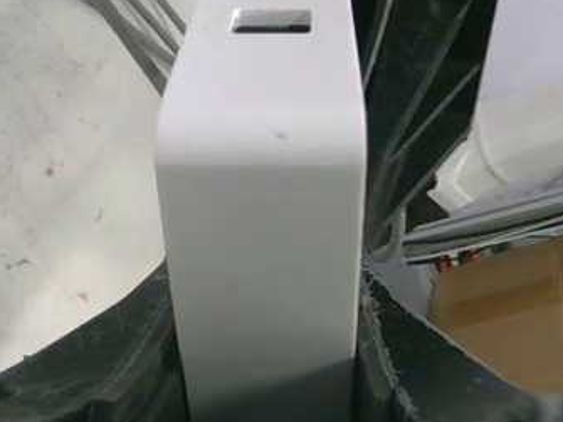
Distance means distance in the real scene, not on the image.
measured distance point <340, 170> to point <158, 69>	46.4 cm.
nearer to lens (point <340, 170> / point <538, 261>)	Point <340, 170>.
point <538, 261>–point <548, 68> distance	26.2 cm.
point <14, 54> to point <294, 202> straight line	36.1 cm.
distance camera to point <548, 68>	80.7 cm.
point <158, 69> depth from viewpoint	51.8 cm.
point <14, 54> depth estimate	39.6 cm.
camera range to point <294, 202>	7.7 cm.
